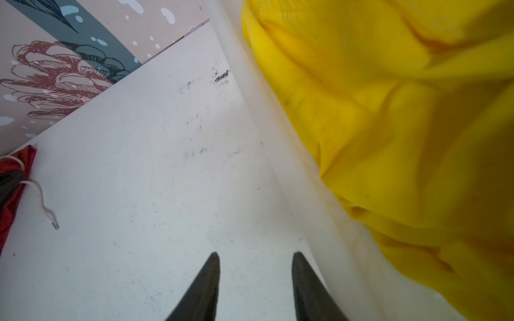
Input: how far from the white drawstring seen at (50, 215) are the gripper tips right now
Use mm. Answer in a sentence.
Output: The separation between the fingertips and the white drawstring seen at (50, 215) measures 419 millimeters.
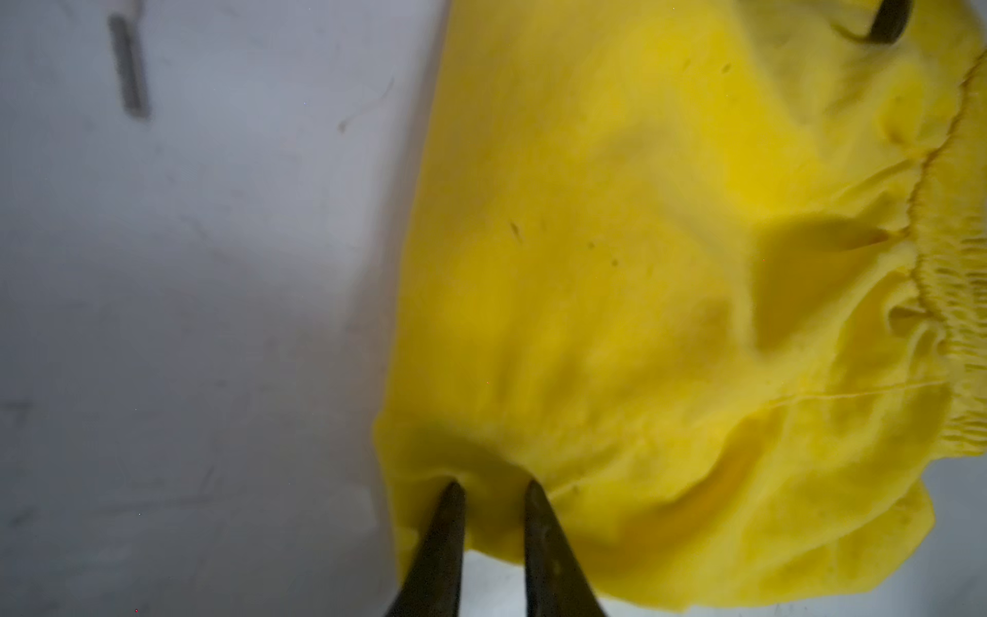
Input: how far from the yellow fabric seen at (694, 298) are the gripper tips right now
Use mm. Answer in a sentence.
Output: The separation between the fingertips and the yellow fabric seen at (694, 298) measures 86 millimeters.
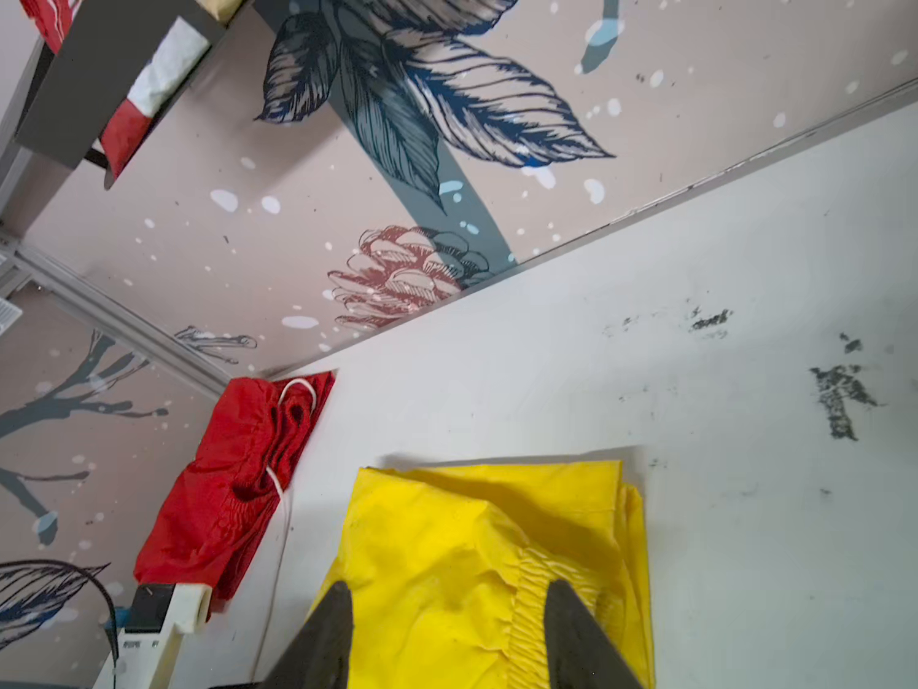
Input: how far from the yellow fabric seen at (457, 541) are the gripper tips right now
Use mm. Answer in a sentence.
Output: The separation between the fingertips and the yellow fabric seen at (457, 541) measures 233 millimeters.
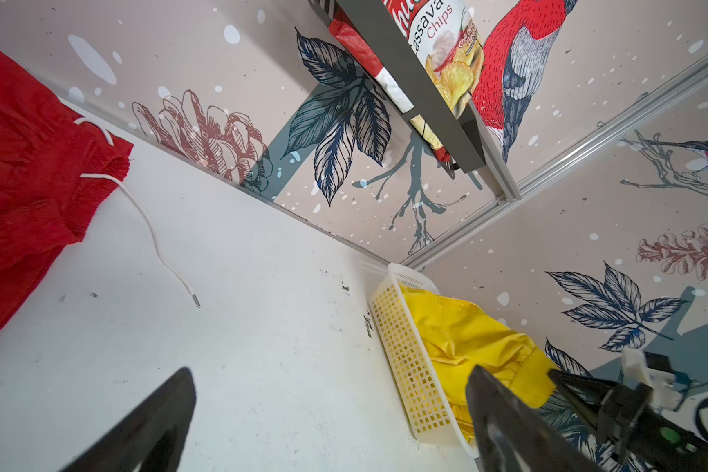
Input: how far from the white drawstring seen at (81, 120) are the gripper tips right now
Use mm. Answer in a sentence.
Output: The separation between the fingertips and the white drawstring seen at (81, 120) measures 427 millimeters.
